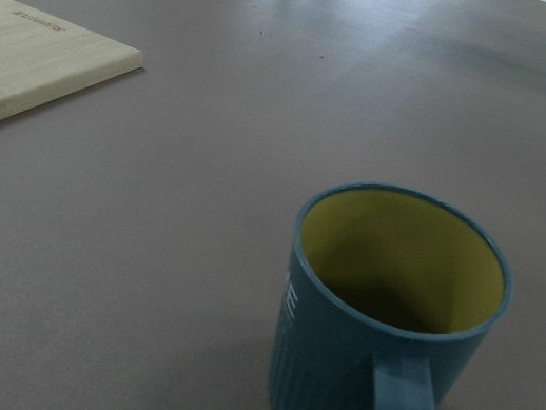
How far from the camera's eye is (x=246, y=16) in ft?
2.237

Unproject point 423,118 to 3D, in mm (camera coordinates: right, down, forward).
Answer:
(155, -89, 501)

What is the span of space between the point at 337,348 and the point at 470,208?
0.261 metres

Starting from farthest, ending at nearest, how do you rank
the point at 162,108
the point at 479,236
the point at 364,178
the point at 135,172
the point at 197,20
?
the point at 197,20 → the point at 162,108 → the point at 364,178 → the point at 135,172 → the point at 479,236

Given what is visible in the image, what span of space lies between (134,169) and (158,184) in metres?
0.026

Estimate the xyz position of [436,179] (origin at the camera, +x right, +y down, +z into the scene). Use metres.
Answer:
(0.139, -0.021, 0.410)

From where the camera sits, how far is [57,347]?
0.779 ft

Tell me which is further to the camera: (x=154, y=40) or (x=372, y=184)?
(x=154, y=40)

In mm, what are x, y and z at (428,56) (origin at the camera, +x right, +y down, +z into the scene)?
(213, -204, 664)

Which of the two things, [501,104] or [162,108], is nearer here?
[162,108]

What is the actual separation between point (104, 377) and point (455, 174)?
32.3 cm

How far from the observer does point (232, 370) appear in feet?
0.786

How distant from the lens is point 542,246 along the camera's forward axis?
356 millimetres

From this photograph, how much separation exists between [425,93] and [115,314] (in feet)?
1.427

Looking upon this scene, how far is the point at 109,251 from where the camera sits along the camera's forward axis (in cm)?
29.2

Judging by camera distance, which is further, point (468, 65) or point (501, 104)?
point (468, 65)

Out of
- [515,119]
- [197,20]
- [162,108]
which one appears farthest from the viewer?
[197,20]

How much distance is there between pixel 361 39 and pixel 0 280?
56.2 cm

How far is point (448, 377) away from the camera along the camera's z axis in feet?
0.547

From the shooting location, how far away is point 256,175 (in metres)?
0.376

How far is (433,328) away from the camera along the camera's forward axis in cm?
22.2

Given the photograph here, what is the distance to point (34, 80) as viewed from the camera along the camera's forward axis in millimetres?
410

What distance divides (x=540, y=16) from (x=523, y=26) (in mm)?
141
